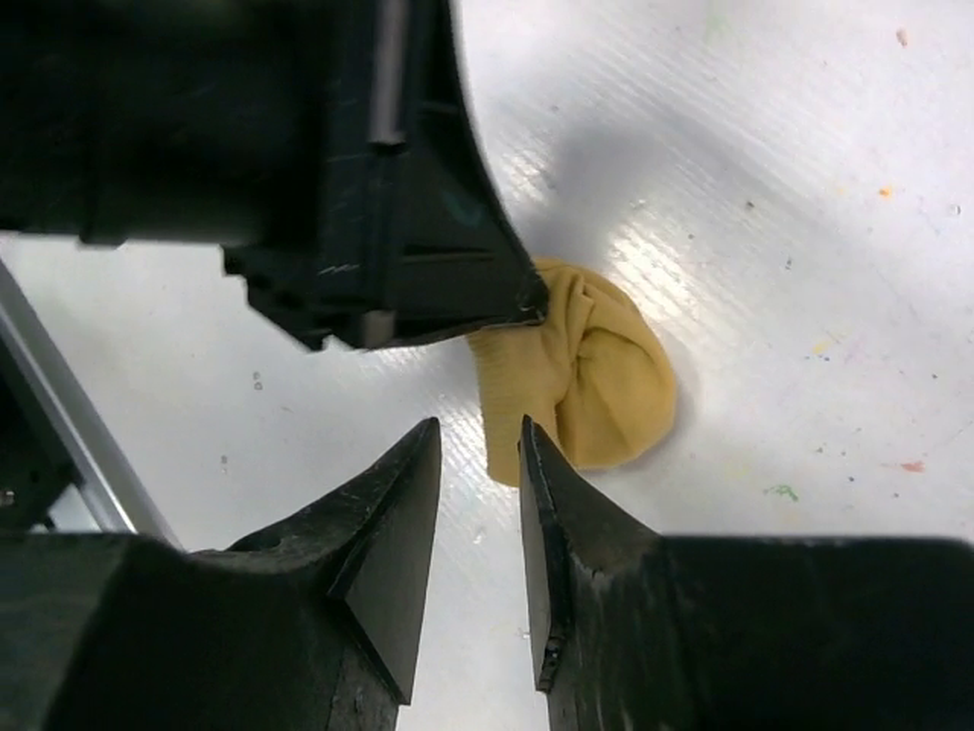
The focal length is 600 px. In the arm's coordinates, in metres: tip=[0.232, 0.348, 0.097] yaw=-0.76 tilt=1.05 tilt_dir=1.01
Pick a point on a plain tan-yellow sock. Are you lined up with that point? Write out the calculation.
Plain tan-yellow sock: at (589, 373)
Spot straight below the gripper: (563, 439)
Error right in the image ≈ 0.015 m
Error up in the image ≈ 0.022 m
Image right, in the arm's axes = (cos(yaw), sin(yaw)) = (cos(-0.76), sin(-0.76)) = (0.725, -0.689)
Image up, in the arm's axes = (-sin(yaw), cos(yaw)) = (0.689, 0.725)
Move = error right * image right + error up * image up = 0.015 * (0.725, -0.689) + 0.022 * (0.689, 0.725) = (0.026, 0.006) m
Goal = tip + move = (0.232, 0.348) + (0.026, 0.006) = (0.258, 0.354) m
Distance to move = sqrt(0.026^2 + 0.006^2) = 0.027 m
Lined up (within 0.02 m)? 0.027 >= 0.02, so no
